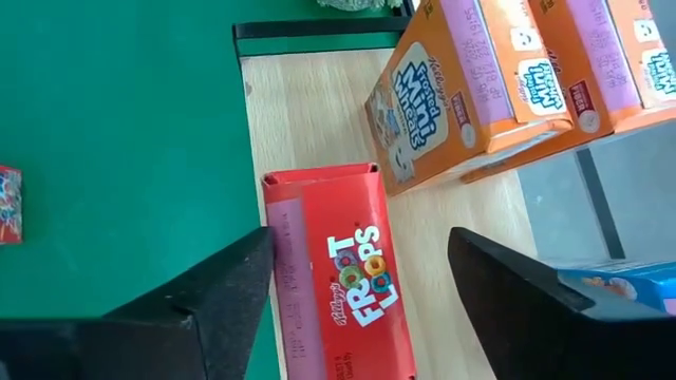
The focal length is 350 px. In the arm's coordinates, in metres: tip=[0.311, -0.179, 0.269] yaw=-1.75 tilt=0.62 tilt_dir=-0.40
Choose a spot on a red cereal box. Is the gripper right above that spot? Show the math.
Red cereal box: pixel (336, 280)
Going straight down, the gripper lands at: (369, 249)
Offset right in the picture ≈ -0.011 m
Offset up in the picture ≈ -0.009 m
Picture right, in the arm's axes = (cos(yaw), sin(yaw)) = (cos(-1.75), sin(-1.75)) = (-0.178, -0.984)
Picture up, in the arm's axes = (-sin(yaw), cos(yaw)) = (0.984, -0.178)
Move = offset right · picture right + offset up · picture up = -0.011 · (-0.178, -0.984) + (-0.009) · (0.984, -0.178) = (-0.007, 0.012) m
New position = tip + move = (0.311, -0.179) + (-0.007, 0.012) = (0.304, -0.167) m
Length of the move = √((-0.007)² + 0.012²) = 0.014 m
Lined up (within 0.02 m)? 0.014 < 0.02, so yes
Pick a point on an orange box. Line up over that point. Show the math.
Orange box: pixel (466, 105)
Going straight down, the gripper lands at: (369, 249)
Offset right in the picture ≈ 0.042 m
Offset up in the picture ≈ 0.057 m
Picture right, in the arm's axes = (cos(yaw), sin(yaw)) = (cos(-1.75), sin(-1.75)) = (-0.178, -0.984)
Picture up, in the arm's axes = (-sin(yaw), cos(yaw)) = (0.984, -0.178)
Move = offset right · picture right + offset up · picture up = 0.042 · (-0.178, -0.984) + 0.057 · (0.984, -0.178) = (0.049, -0.051) m
New position = tip + move = (0.311, -0.179) + (0.049, -0.051) = (0.360, -0.230) m
Length of the move = √(0.049² + (-0.051)²) = 0.071 m
Lined up before moving (within 0.02 m)? 0.071 ≥ 0.02, so no
